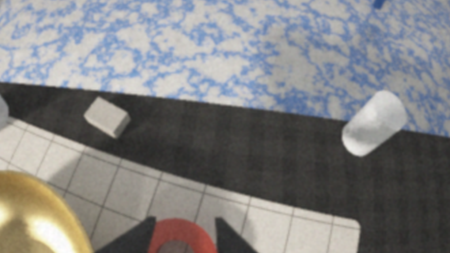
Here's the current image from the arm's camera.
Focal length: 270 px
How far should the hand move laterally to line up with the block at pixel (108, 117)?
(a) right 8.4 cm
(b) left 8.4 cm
(b) left 8.4 cm
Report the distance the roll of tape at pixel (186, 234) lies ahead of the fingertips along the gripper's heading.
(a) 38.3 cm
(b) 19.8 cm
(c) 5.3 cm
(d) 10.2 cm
(c) 5.3 cm
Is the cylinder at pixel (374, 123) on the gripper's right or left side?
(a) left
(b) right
(b) right
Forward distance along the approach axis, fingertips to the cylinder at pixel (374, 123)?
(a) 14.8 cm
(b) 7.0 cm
(b) 7.0 cm
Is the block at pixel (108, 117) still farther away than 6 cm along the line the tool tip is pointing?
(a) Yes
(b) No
(a) Yes
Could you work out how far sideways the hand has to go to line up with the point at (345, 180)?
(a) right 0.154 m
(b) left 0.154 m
(a) right 0.154 m
